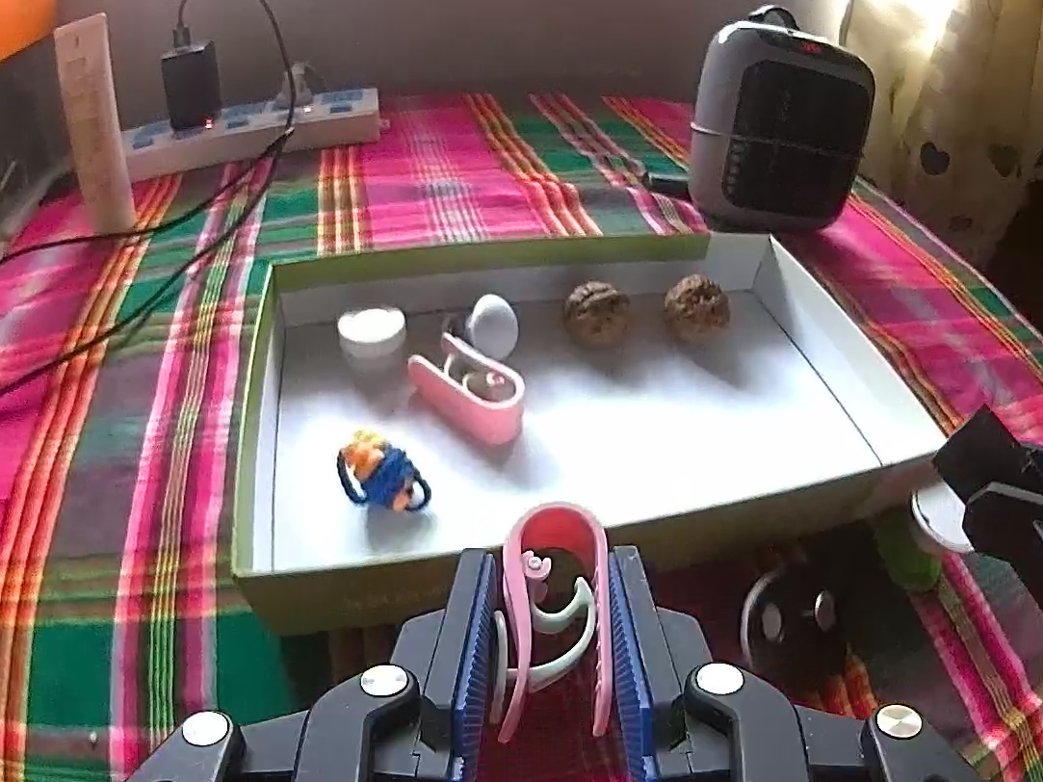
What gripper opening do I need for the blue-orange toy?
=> That'd be about 20 mm.
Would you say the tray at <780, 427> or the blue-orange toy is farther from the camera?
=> The tray is further away.
